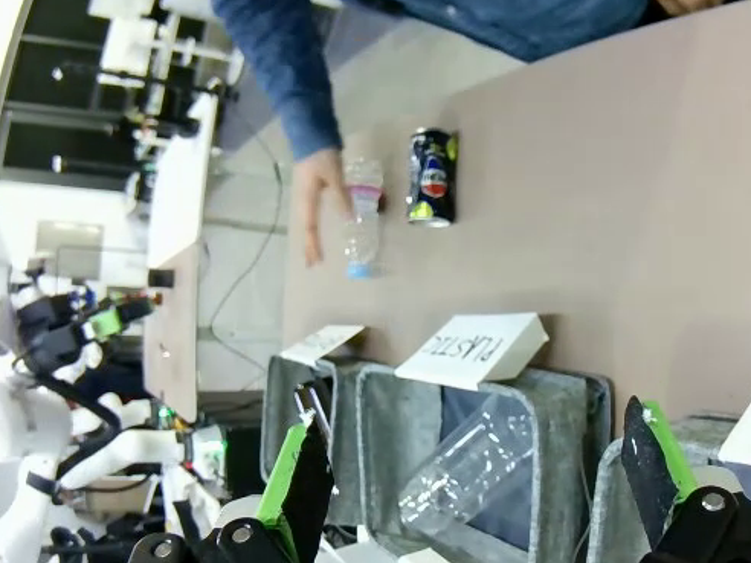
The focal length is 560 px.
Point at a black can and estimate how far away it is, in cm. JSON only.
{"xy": [432, 156], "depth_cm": 63.5}
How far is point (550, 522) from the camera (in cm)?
41.7
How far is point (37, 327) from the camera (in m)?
0.53
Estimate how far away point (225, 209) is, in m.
2.94
